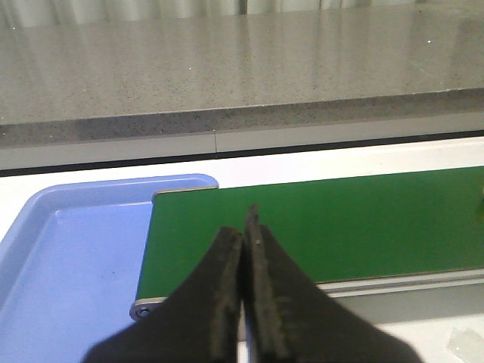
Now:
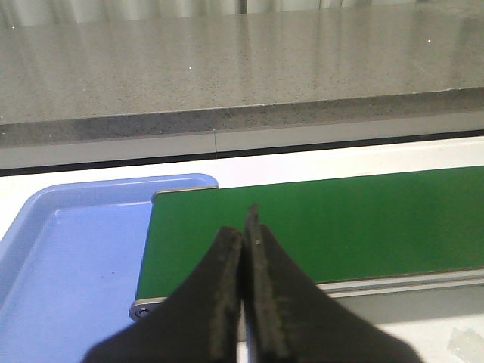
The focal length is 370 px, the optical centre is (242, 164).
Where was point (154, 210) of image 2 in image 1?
[155, 210]
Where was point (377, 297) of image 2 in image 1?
[377, 297]
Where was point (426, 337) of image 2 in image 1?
[426, 337]
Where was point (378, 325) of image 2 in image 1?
[378, 325]
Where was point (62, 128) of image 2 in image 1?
[62, 128]
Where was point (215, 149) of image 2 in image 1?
[216, 149]
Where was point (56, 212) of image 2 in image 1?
[56, 212]
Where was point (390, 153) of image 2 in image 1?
[390, 154]
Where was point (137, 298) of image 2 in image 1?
[137, 298]
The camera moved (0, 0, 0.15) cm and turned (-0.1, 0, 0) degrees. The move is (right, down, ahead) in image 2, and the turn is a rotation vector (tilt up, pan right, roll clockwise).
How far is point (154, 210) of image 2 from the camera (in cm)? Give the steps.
In image 1: (155, 210)
Lens distortion: small
Corrected for the turn = (155, 210) rotated by (0.1, 0, 0) degrees = (155, 209)
Disparity in x = 155 - 154 = 1 px, too small to triangulate
Depth ≈ 42.0 cm
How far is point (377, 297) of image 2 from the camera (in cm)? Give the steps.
In image 1: (377, 297)
Lens distortion: small
Corrected for the turn = (377, 297) rotated by (0.1, 0, 0) degrees = (377, 296)
Disparity in y = 296 - 297 = -1 px, too small to triangulate
Depth ≈ 35.3 cm
